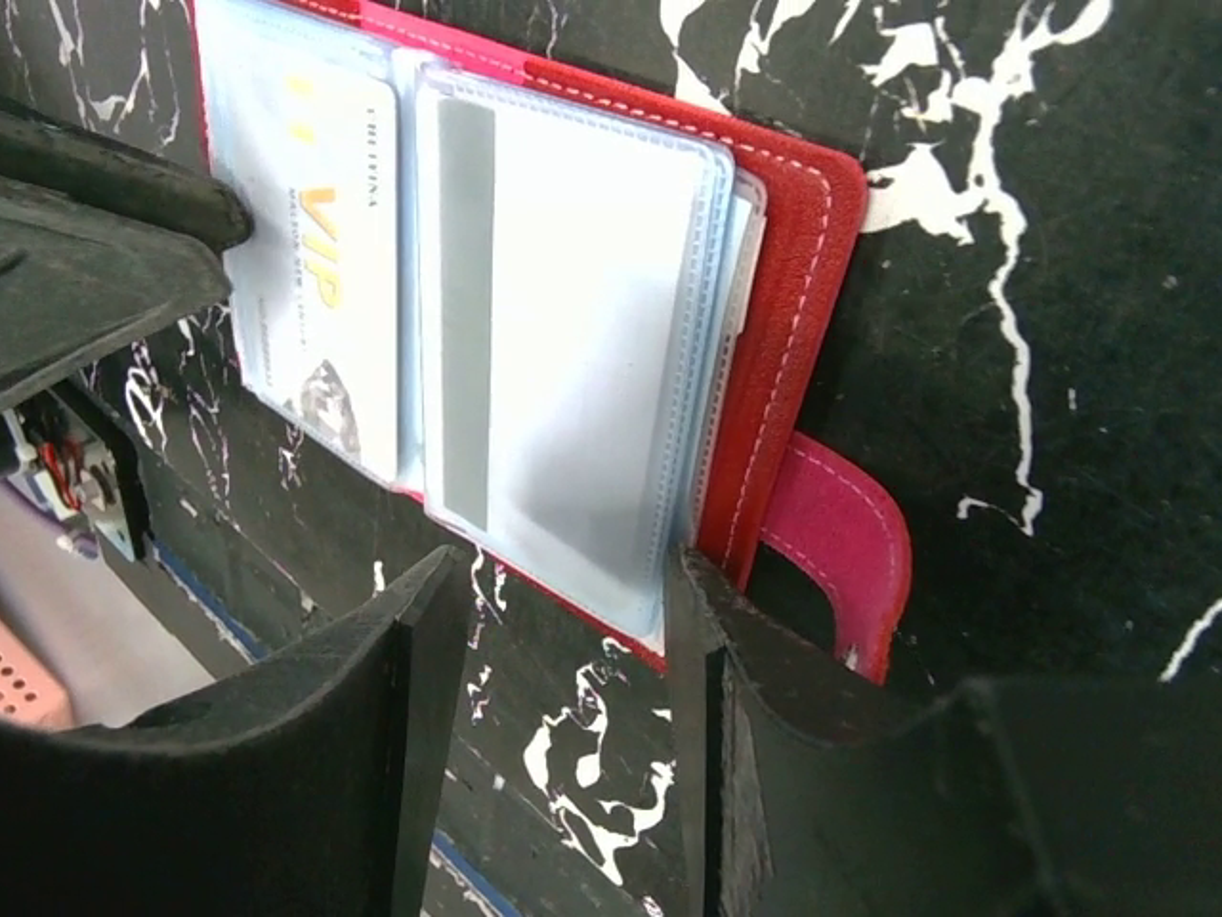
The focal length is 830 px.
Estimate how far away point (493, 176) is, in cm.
13.7
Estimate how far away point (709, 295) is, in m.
0.120
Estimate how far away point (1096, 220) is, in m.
0.093
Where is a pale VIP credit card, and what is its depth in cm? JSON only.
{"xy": [308, 163], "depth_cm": 16.4}
